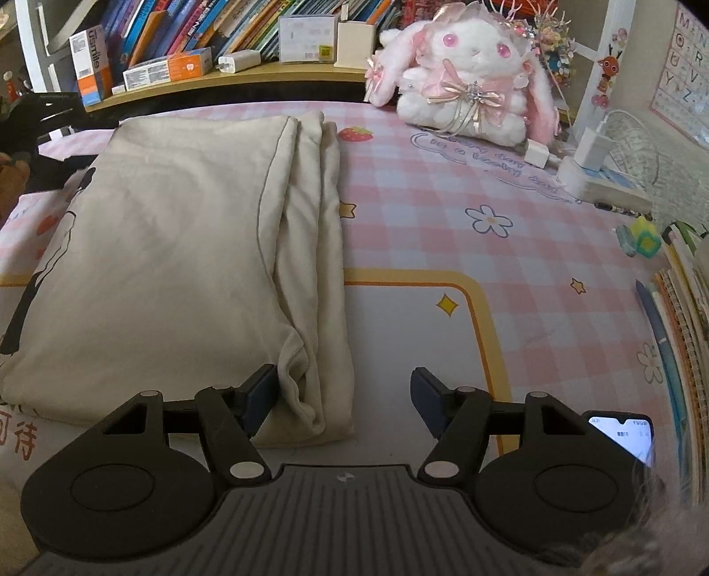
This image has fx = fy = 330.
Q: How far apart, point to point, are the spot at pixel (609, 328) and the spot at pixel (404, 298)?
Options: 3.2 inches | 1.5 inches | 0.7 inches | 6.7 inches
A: 6.7 inches
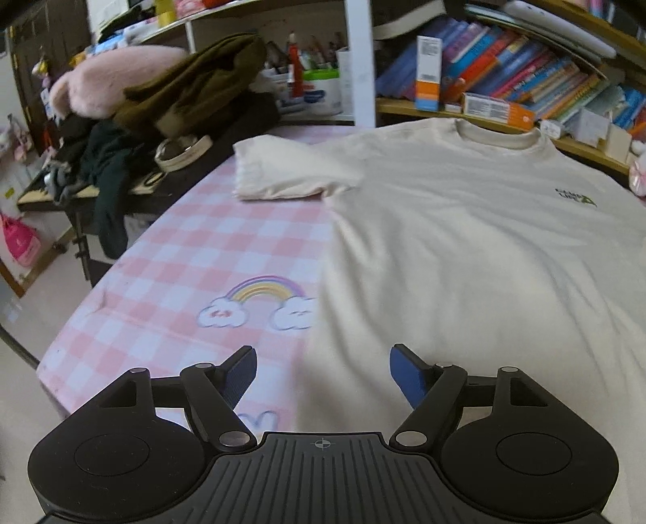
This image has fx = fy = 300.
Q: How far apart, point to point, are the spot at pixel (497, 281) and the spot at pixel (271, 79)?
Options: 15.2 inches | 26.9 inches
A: 26.9 inches
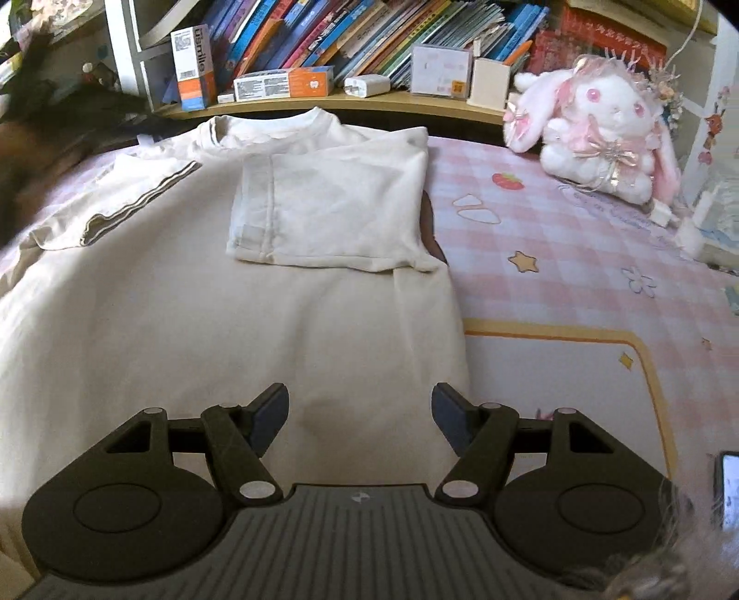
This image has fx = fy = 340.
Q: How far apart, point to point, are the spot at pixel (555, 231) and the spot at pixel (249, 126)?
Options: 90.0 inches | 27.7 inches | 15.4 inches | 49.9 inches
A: 15.4 inches
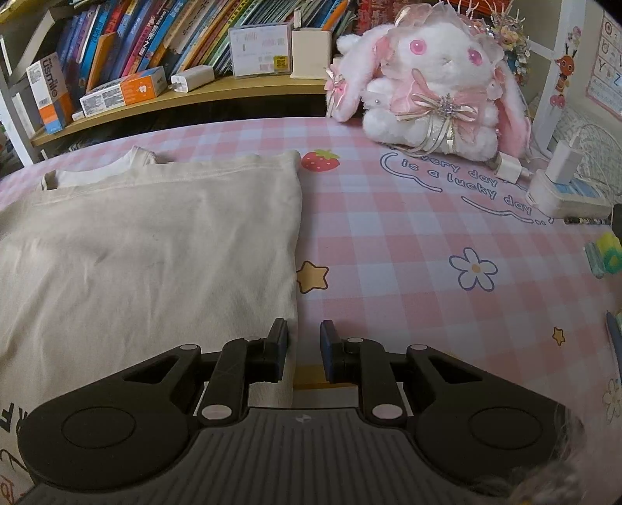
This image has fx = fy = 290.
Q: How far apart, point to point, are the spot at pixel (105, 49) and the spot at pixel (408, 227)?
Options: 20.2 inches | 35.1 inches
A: 20.2 inches
